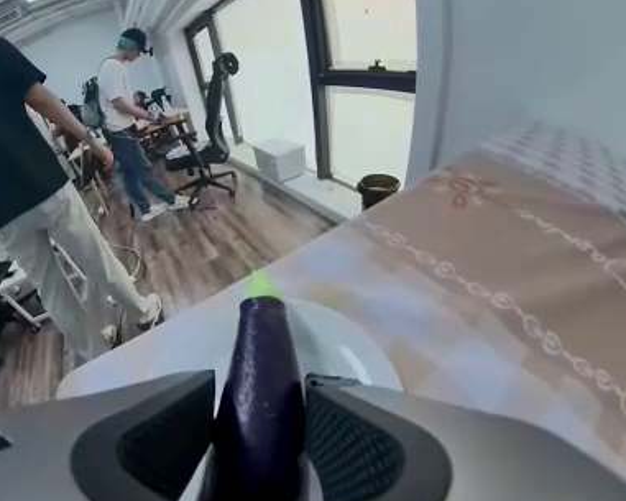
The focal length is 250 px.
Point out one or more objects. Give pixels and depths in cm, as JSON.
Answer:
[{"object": "eggplant", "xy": [262, 427], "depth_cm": 8.7}]

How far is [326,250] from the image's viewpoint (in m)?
0.235

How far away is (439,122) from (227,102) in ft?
9.925

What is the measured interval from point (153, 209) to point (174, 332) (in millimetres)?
2546

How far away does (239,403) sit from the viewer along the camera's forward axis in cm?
9.2

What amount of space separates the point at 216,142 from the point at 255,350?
90.42 inches

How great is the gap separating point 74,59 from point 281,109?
4.044 metres

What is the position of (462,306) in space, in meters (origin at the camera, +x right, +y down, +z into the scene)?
(0.115, 0.042, 0.180)

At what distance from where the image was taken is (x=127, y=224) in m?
2.096

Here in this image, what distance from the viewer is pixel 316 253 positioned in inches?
9.16

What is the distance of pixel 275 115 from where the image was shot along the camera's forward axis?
2412 mm

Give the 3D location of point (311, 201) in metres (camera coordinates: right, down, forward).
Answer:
(-0.008, -0.410, 2.043)

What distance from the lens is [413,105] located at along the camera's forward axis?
4.391 feet

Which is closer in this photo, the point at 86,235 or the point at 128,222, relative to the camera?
the point at 86,235

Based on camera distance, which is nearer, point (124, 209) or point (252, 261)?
point (252, 261)

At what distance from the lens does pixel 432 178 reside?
33.4 cm

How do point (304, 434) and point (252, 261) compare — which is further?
point (252, 261)

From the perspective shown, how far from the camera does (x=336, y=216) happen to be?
6.151ft
